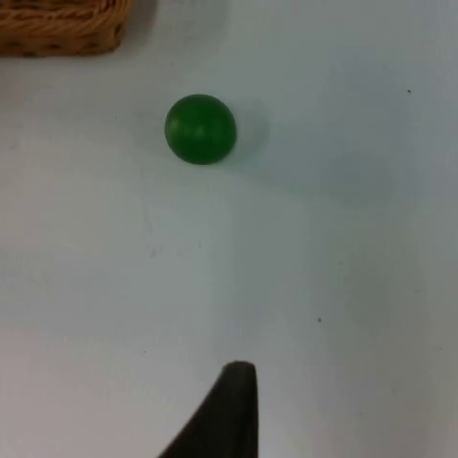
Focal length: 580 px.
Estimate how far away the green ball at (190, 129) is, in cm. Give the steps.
Physical size ≈ 4.4 cm
Edges: (165, 129), (236, 129)
Size in the image = 236 - 165 = 71 px
Depth = focal length * physical size / size in the image = 580 * 4.4 / 71 = 35.9 cm
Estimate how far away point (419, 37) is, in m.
0.413
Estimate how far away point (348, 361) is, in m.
0.355
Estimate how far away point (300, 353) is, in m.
0.356
